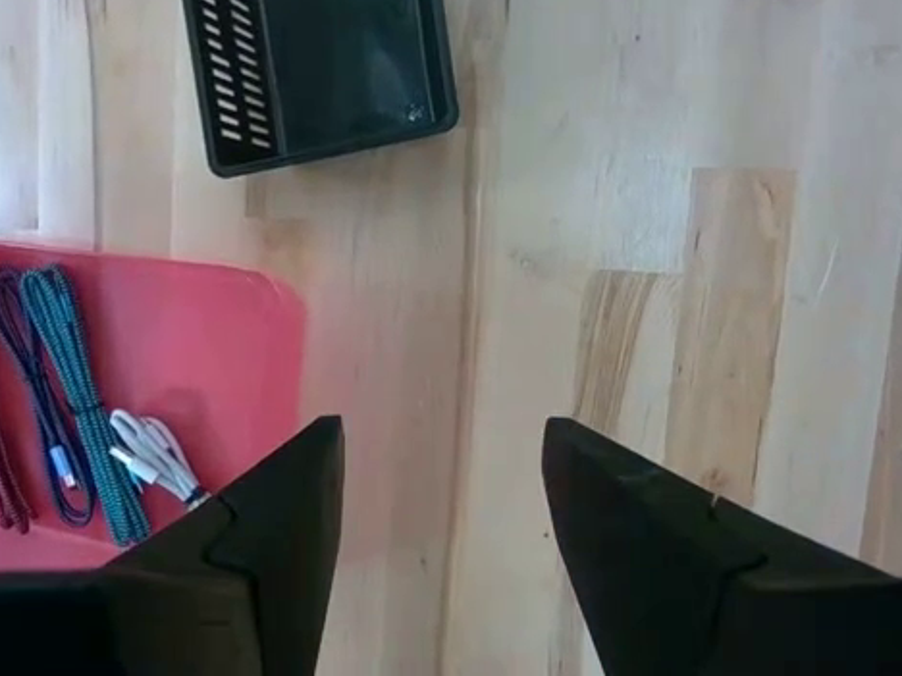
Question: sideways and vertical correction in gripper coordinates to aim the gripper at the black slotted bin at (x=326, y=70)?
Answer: Left: 4.2 cm and up: 7.4 cm

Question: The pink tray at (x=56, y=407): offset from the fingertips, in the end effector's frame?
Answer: Left: 20.2 cm, down: 10.5 cm and forward: 22.4 cm

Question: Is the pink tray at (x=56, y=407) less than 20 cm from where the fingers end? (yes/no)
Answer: No

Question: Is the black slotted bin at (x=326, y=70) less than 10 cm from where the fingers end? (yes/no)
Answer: No

